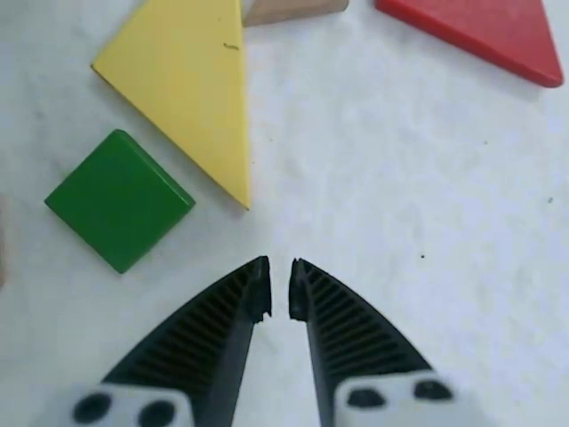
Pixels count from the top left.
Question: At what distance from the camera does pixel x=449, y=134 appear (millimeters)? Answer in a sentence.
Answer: Pixel x=449, y=134 appears at a camera distance of 136 millimeters.

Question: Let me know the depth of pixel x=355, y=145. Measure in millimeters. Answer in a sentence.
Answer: From where the picture was taken, pixel x=355, y=145 is about 136 millimeters away.

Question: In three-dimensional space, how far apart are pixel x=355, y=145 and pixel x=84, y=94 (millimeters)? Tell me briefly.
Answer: Straight-line distance, pixel x=355, y=145 to pixel x=84, y=94: 91 millimeters.

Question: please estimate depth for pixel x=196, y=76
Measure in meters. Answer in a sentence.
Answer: From the viewpoint of this photo, pixel x=196, y=76 is 0.127 meters away.

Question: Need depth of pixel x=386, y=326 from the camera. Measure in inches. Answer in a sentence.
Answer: From the lens, pixel x=386, y=326 is about 3.8 inches away.

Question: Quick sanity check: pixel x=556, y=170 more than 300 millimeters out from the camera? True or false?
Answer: false

